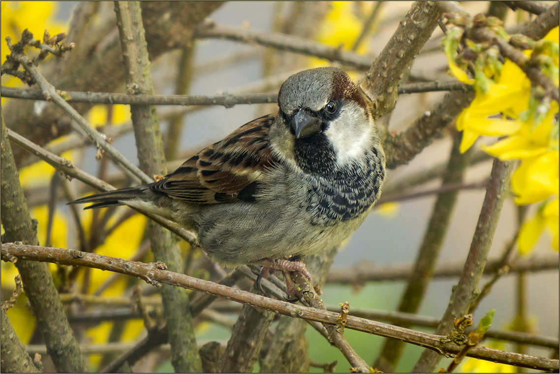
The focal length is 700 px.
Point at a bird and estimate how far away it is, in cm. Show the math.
Location: (277, 179)
Edges: (84, 208), (376, 134)
Size in the image = sqrt((376 - 84)^2 + (208 - 134)^2) = 301 px
Actual size ≈ 12.0 cm
Depth = focal length * actual size / size in the image = 700 * 12.0 / 301 = 27.9 cm
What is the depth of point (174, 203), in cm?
31.2
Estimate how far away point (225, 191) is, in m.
0.30
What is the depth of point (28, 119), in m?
0.32
